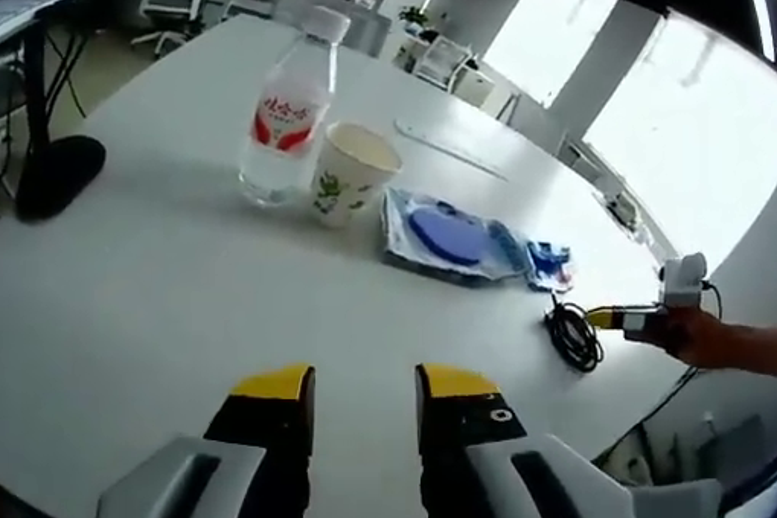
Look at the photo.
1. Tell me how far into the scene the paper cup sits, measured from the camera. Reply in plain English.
The paper cup sits 24.9 cm from the camera.
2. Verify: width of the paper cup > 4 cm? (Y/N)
Y
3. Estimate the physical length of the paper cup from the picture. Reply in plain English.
The overall length of the paper cup works out to 9.3 cm.
